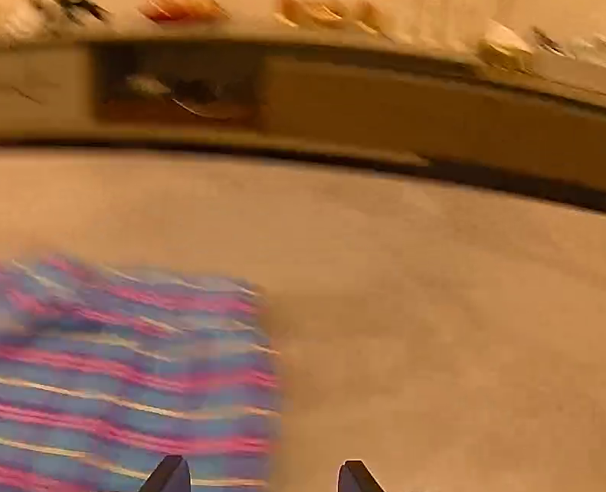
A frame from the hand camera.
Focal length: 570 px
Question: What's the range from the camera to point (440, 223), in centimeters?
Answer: That's 39.3 centimeters.

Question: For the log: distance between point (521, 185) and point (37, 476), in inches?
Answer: I'd say 64.7 inches.

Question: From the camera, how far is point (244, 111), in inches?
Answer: Depth: 63.4 inches.

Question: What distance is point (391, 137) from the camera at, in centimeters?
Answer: Approximately 156.7 centimeters.

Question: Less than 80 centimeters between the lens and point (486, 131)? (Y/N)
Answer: N

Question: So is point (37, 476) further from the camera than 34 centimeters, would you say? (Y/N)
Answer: N

